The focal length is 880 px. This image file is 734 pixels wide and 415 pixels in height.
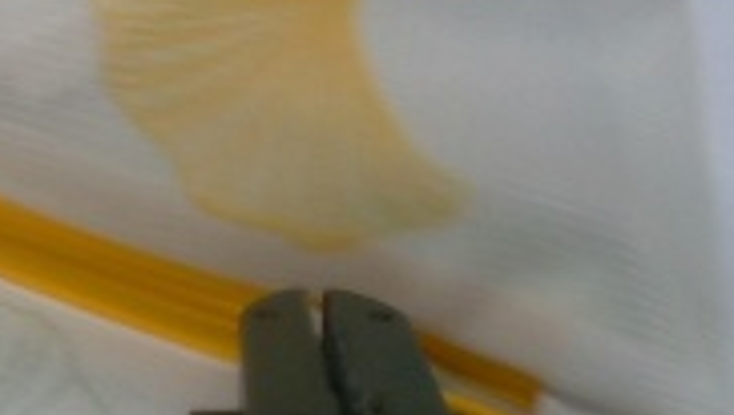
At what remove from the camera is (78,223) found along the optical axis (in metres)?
0.16

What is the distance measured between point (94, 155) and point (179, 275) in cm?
2.6

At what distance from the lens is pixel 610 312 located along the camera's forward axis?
0.14m

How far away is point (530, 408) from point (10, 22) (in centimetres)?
10.9

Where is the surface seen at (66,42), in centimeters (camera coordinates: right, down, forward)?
(-5.3, -2.9, 15.3)

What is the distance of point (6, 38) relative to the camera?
15.0cm

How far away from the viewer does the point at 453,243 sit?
0.14 metres

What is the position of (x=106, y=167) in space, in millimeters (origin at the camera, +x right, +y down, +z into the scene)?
(-46, -7, 151)

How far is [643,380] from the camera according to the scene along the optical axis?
0.451 ft

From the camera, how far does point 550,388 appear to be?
0.14 meters

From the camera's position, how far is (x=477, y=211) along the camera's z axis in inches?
5.70

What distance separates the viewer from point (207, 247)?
0.499 feet

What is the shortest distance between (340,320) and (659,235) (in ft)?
0.24

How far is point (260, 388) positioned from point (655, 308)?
82mm

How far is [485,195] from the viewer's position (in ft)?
0.48

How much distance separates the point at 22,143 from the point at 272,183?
0.05 m

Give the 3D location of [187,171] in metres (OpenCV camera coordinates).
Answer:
(-0.031, -0.006, 0.150)
